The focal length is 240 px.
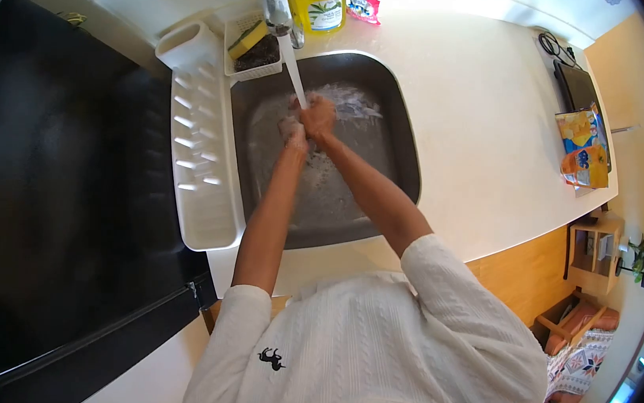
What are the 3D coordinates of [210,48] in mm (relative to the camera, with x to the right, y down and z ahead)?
(-230, -322, 397)

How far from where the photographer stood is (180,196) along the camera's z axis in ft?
1.432

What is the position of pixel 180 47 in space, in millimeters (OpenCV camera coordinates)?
(-285, -316, 361)

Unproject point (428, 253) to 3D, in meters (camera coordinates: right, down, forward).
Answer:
(0.120, 0.059, 0.251)

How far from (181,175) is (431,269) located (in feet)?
1.563

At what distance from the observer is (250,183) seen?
61.1cm

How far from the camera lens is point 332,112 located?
45.7 cm

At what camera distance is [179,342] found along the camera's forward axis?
0.322 metres

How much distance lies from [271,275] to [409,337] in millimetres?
211

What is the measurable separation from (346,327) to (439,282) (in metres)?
0.110

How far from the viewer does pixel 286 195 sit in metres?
0.397

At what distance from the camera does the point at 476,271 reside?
118.1 centimetres

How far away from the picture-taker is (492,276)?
3.828 ft

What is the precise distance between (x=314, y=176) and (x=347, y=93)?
0.857 ft

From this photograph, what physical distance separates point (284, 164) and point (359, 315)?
0.270 meters

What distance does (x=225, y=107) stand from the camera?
43.3cm

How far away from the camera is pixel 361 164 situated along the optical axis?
14.70 inches
